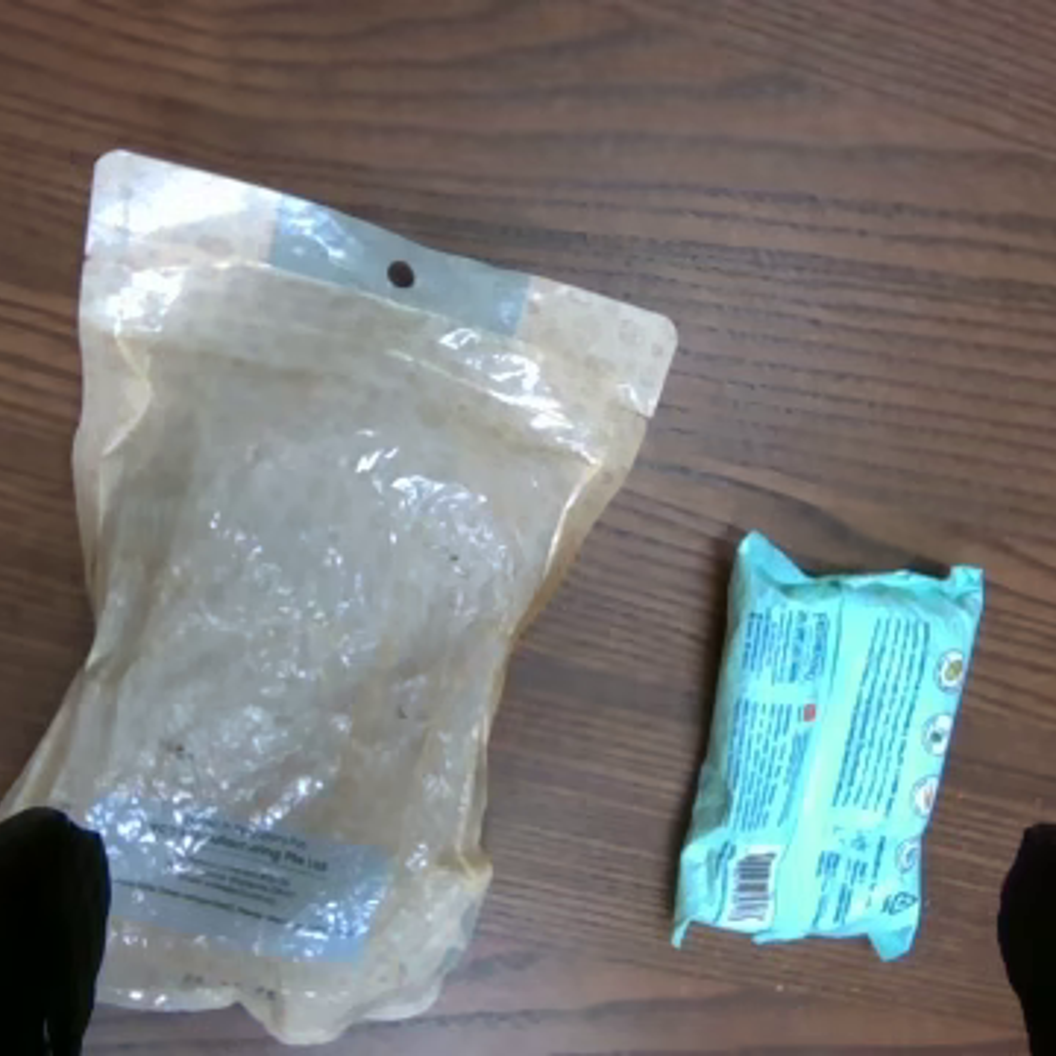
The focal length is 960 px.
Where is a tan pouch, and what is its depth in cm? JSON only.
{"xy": [374, 400], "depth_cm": 25.0}
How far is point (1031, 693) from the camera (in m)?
0.314
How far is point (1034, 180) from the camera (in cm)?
30.1
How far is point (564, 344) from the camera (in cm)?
26.2
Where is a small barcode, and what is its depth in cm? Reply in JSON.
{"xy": [752, 893], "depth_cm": 28.8}
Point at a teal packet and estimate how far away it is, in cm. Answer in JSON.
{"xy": [849, 643], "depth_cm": 27.5}
